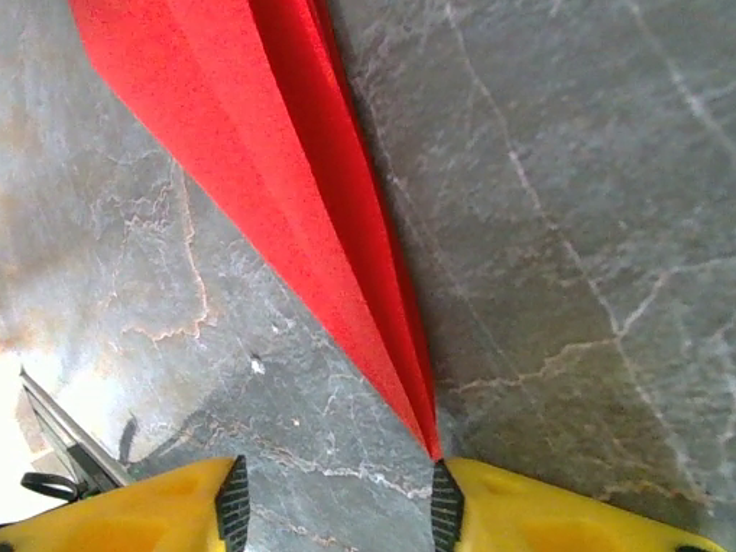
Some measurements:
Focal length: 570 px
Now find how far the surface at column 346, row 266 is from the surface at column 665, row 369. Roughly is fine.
2 inches.
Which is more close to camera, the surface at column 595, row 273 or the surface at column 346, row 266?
The surface at column 595, row 273.
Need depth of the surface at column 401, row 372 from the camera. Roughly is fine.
4 inches.
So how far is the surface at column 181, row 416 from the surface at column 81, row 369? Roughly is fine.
6 inches.
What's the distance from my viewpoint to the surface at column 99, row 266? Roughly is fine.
8 inches.
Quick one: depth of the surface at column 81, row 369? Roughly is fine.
12 inches.
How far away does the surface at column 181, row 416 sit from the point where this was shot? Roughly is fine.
8 inches.
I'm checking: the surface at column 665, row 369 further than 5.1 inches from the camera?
No.
